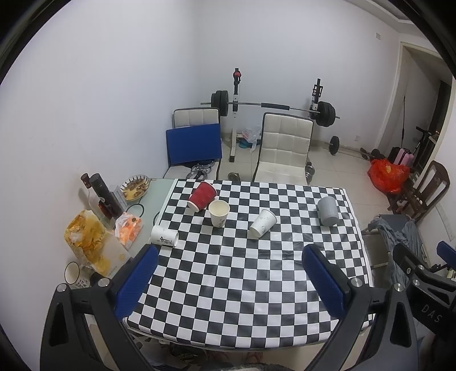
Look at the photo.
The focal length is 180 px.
the white cup at (219, 209) end-to-end length: 10.3 cm
the white cup at (219, 209) real width: 6.4 cm
Distance (the white cup at (219, 209), the dark bottle at (108, 200)): 44.0 cm
the dark bottle at (108, 200) distance to camera: 56.6 cm
the red cup at (201, 196) z distance from camera: 69.6 cm
